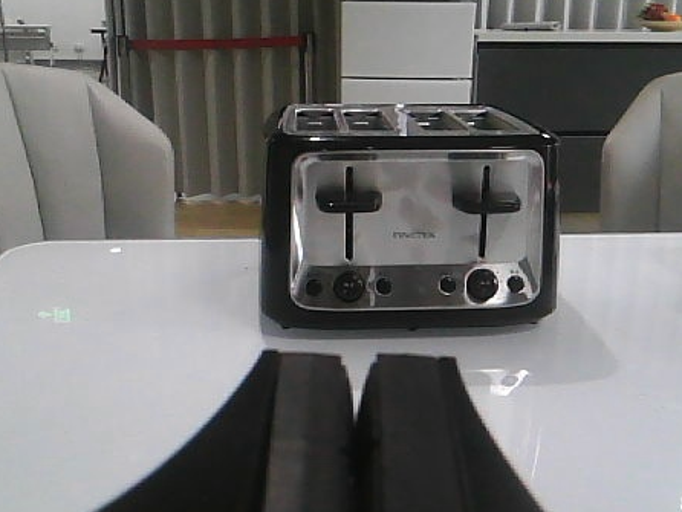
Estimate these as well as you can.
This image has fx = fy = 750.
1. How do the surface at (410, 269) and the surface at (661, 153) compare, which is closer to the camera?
The surface at (410, 269).
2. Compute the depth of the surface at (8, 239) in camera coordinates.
Approx. 1503 mm.
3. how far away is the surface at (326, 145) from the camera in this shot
Approx. 611 mm.
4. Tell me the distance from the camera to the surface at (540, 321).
Approx. 687 mm.
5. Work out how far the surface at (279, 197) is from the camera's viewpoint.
Approx. 618 mm.
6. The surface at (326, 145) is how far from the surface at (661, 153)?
Approx. 1302 mm.
